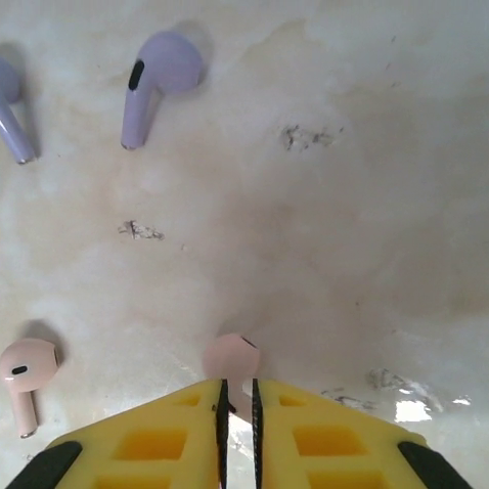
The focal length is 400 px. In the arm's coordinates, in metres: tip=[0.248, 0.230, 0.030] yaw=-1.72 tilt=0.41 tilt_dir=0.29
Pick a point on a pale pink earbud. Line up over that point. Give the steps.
Pale pink earbud: at (28, 363)
Spot straight below the gripper: (254, 365)
Gap right in the picture: about -0.067 m
Gap up in the picture: about 0.000 m
Picture right, in the arm's axes = (cos(yaw), sin(yaw)) = (cos(-1.72), sin(-1.72)) = (-0.149, -0.989)
Picture up, in the arm's axes = (-sin(yaw), cos(yaw)) = (0.989, -0.149)
Move = gap right * picture right + gap up * picture up = -0.067 * (-0.149, -0.989) + 0.000 * (0.989, -0.149) = (0.010, 0.066) m
Target = tip + move = (0.248, 0.230) + (0.010, 0.066) = (0.258, 0.296) m
Length of the move = sqrt(0.010^2 + 0.066^2) = 0.067 m
Lined up before the move (within 0.02 m)? 0.067 >= 0.02, so no
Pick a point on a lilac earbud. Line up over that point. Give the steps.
Lilac earbud: at (169, 64)
Spot straight below the gripper: (254, 365)
Gap right in the picture: about -0.020 m
Gap up in the picture: about 0.082 m
Picture right, in the arm's axes = (cos(yaw), sin(yaw)) = (cos(-1.72), sin(-1.72)) = (-0.149, -0.989)
Picture up, in the arm's axes = (-sin(yaw), cos(yaw)) = (0.989, -0.149)
Move = gap right * picture right + gap up * picture up = -0.020 * (-0.149, -0.989) + 0.082 * (0.989, -0.149) = (0.084, 0.008) m
Target = tip + move = (0.248, 0.230) + (0.084, 0.008) = (0.332, 0.238) m
Length of the move = sqrt(0.084^2 + 0.008^2) = 0.084 m
Lined up before the move (within 0.02 m)? 0.084 >= 0.02, so no
